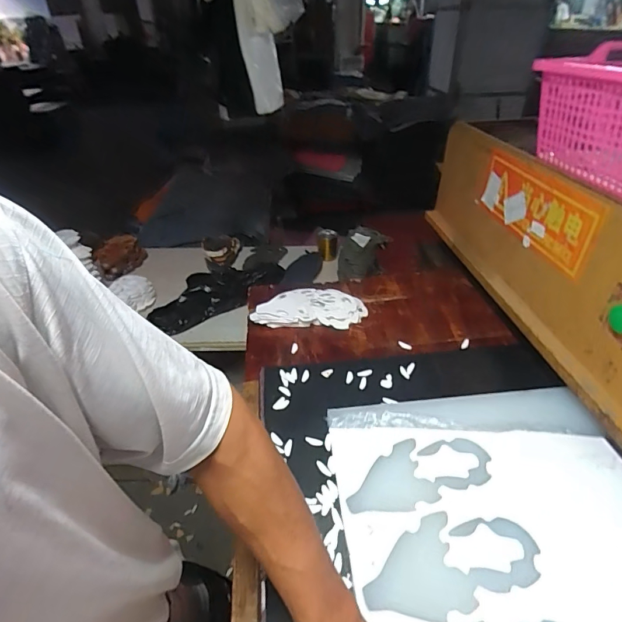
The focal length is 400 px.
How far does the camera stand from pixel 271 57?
1032 millimetres

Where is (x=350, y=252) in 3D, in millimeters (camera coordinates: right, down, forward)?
(118, -171, 1187)

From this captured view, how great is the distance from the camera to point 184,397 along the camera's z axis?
12.62 inches

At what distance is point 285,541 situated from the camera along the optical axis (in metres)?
0.362

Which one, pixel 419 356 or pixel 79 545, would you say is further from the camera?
pixel 419 356

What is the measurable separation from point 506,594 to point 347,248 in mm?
910

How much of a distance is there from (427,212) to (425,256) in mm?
134

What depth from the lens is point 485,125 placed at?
40.02 inches

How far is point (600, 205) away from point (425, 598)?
58.2 cm

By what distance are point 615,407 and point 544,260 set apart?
0.883 feet

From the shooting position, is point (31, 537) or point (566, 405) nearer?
point (31, 537)

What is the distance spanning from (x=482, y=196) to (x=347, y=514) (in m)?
0.737

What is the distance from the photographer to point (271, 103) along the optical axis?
1.061 m

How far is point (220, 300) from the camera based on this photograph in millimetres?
1221

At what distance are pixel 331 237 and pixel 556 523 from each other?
3.529ft

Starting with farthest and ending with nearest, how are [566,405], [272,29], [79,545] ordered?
1. [272,29]
2. [566,405]
3. [79,545]

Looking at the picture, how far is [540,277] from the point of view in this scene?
0.738 meters

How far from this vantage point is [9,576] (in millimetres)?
203

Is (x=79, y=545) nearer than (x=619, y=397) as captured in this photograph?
Yes

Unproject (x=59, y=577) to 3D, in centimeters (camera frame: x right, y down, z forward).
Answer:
(-14.7, 15.5, 23.5)

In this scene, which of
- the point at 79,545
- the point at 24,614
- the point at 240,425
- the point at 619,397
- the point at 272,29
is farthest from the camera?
the point at 272,29

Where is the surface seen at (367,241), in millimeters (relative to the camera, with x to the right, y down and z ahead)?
(171, -210, 1215)

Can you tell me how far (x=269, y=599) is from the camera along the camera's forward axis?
0.491 meters
